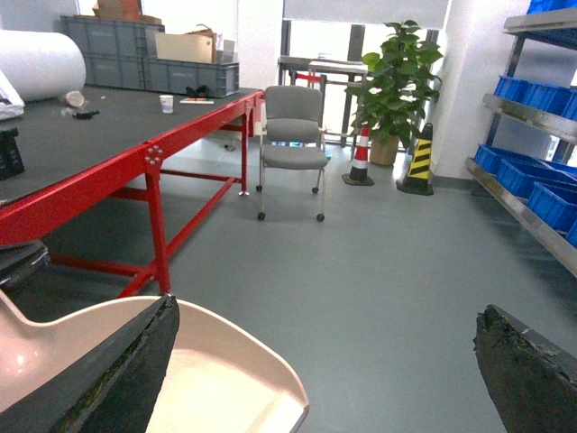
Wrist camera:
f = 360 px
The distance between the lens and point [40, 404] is 6 cm.
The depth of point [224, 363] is 29 cm.
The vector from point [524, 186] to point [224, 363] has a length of 267 cm.
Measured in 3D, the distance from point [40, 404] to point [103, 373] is 1 cm.
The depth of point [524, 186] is 239 cm.
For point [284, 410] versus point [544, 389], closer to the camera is point [544, 389].
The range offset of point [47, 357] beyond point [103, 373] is 19 cm.
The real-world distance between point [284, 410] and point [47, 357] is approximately 17 cm.
